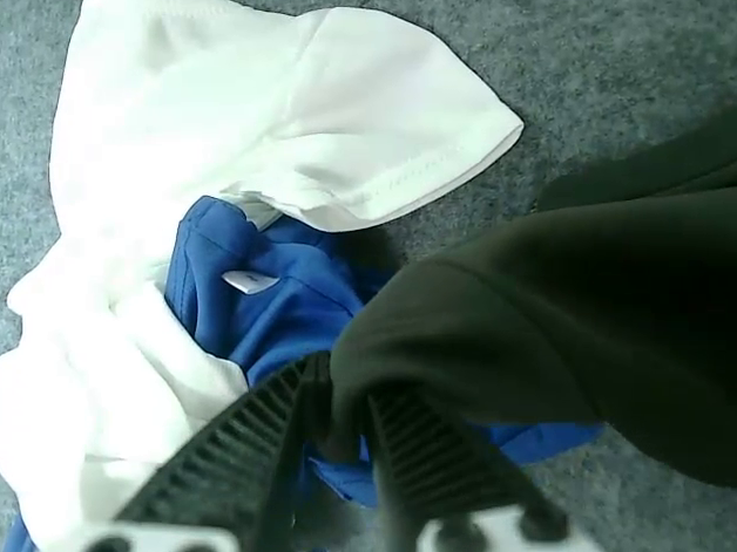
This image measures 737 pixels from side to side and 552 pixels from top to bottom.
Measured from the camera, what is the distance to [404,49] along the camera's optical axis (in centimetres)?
22.4

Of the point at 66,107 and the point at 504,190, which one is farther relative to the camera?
the point at 66,107

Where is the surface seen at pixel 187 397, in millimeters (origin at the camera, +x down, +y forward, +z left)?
(44, 190, 65)

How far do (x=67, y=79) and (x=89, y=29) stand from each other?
0.086ft

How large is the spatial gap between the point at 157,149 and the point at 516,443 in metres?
0.195

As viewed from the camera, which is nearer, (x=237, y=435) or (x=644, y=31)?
(x=237, y=435)

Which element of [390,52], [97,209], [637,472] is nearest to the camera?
[637,472]

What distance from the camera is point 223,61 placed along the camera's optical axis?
0.790 ft

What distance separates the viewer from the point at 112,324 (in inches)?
7.86

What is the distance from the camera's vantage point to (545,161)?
210 mm

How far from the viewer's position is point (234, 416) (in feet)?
0.344

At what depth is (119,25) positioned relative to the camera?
0.242 meters

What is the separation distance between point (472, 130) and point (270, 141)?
0.084 meters

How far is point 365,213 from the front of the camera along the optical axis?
20.8 cm

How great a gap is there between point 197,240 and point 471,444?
0.125 m

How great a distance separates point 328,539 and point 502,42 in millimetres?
221

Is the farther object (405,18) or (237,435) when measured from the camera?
(405,18)

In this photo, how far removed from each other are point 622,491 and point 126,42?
28.1 centimetres

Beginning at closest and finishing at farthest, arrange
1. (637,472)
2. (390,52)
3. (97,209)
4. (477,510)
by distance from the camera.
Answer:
(477,510)
(637,472)
(390,52)
(97,209)

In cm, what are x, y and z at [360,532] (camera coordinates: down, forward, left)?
(10.9, 22.5, 0.3)

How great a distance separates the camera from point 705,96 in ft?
0.643

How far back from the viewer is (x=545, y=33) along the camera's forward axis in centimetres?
21.3

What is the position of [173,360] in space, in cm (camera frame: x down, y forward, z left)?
(3.1, 19.1, 7.1)
